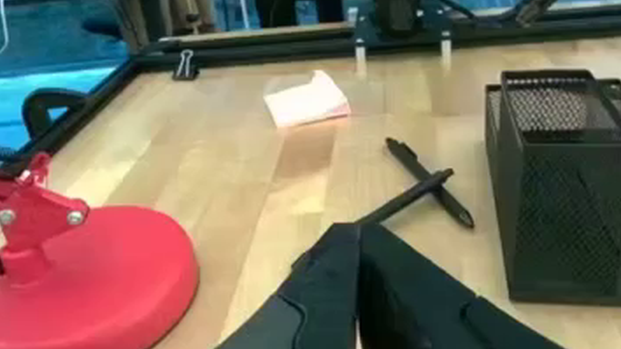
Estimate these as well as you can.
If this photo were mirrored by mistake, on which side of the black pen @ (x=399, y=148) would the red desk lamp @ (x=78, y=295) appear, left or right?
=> Right
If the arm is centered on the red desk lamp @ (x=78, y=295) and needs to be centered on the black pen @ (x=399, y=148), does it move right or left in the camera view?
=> Right
